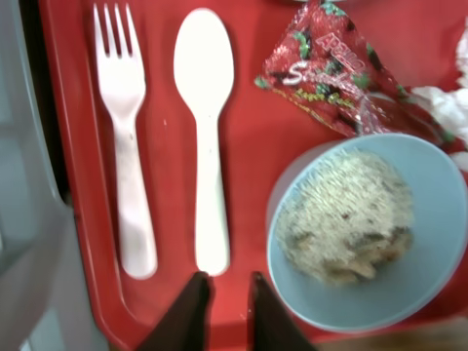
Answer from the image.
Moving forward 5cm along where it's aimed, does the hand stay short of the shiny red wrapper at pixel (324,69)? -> Yes
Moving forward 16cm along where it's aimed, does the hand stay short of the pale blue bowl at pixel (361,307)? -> No
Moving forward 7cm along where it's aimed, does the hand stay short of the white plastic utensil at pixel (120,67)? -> Yes
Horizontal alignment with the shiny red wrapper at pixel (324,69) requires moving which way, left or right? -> Right
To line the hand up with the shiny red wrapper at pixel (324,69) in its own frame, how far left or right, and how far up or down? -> Right 2.1in; up 1.9in
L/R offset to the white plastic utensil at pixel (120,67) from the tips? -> Left 2.4in
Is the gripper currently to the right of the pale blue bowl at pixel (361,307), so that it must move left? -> No
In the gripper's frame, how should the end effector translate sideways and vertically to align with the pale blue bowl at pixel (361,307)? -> Right 3.3in; down 3.6in
